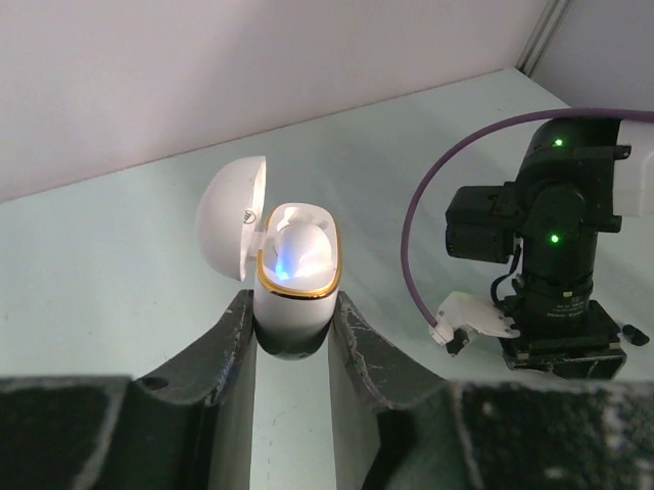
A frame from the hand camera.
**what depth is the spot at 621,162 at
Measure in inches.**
The spot at 621,162 sits about 11.9 in away.

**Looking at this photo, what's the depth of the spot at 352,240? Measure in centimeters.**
About 56.7 cm from the camera.

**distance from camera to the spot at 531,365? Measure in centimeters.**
Estimated at 42.4 cm.

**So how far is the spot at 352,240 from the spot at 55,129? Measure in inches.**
Straight line: 15.2 in.

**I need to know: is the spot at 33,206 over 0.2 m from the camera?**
Yes

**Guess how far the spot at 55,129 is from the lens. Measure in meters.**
The camera is 0.509 m from the spot at 55,129.

